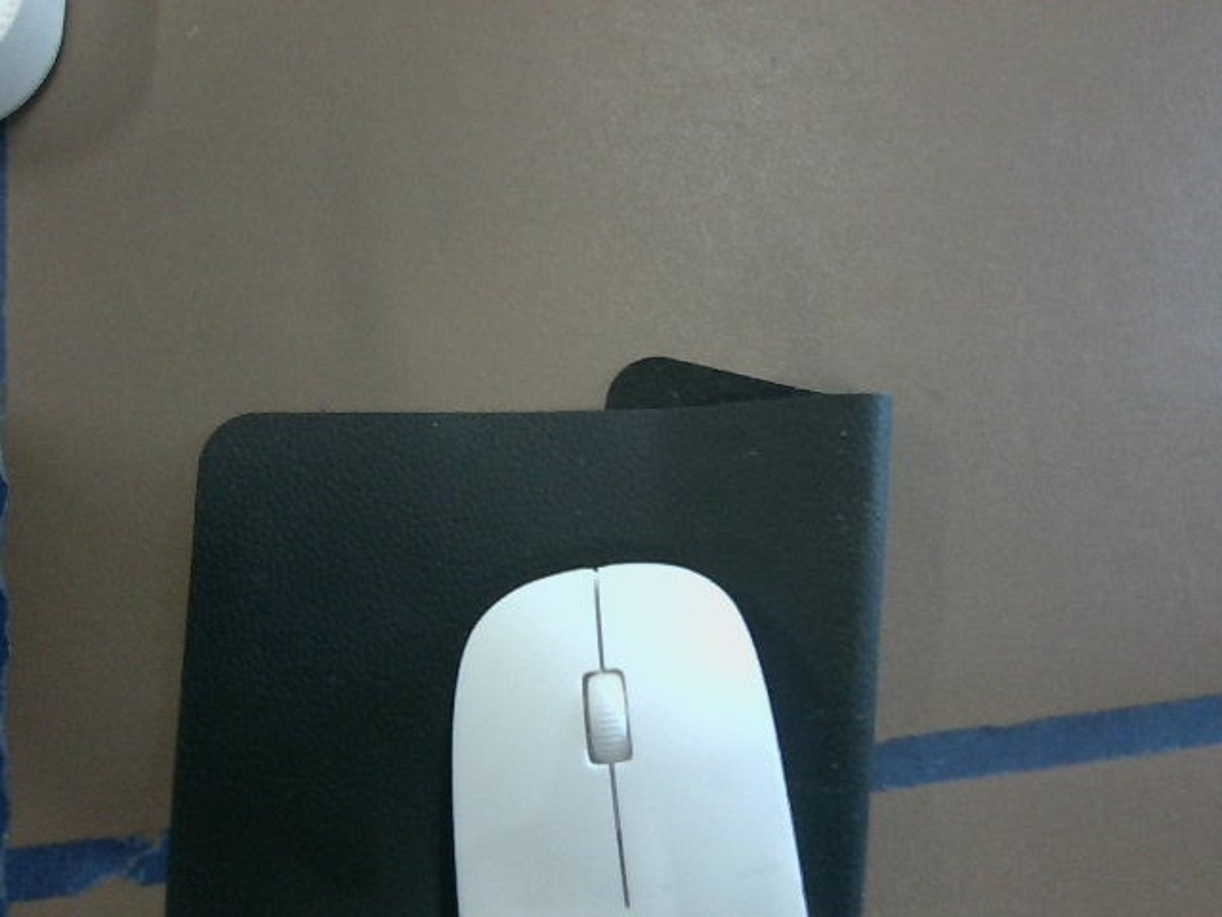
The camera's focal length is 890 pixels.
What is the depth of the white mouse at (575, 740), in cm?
15.4
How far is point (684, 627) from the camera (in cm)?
16.1
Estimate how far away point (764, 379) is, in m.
0.194
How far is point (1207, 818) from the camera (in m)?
0.180
